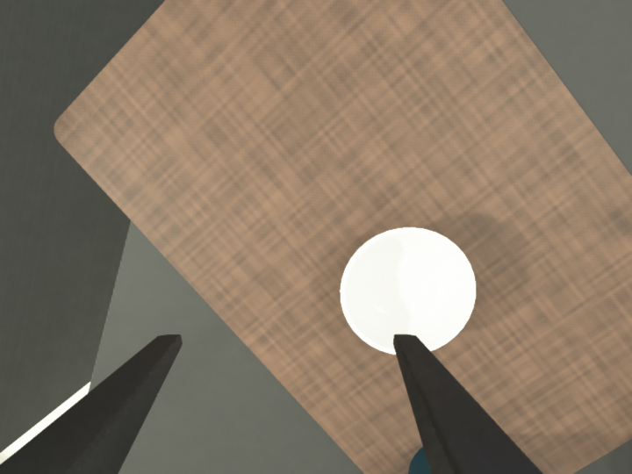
Between the point at (575, 344) and the bowl at (407, 289), the distance is 12.6 centimeters.
The bowl at (407, 289) has a depth from the camera of 21.6 centimeters.
Looking at the point at (129, 275) and the point at (379, 23), what sits nearer the lens is the point at (379, 23).
The estimated depth of the point at (477, 12) from the camera is 19.0 centimeters.
The actual distance between the point at (379, 23) and the point at (304, 366) is close to 24.1 centimeters.
Seen from the camera, the point at (589, 335) lies at a depth of 21.7 centimeters.
